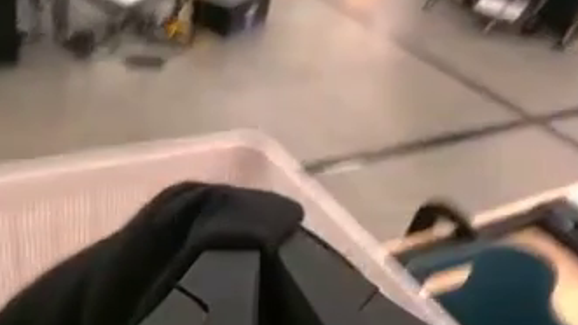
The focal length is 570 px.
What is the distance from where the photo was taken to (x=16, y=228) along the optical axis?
34.7 cm

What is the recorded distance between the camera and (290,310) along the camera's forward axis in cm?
8.3

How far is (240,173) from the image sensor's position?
419 mm

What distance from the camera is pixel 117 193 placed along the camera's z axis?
385 millimetres

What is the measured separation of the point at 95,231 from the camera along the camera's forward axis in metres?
0.39

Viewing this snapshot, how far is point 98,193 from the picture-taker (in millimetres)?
376

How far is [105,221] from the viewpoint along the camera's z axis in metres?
0.39

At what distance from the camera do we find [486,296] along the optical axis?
56.8cm

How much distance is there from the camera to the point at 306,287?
0.08 metres
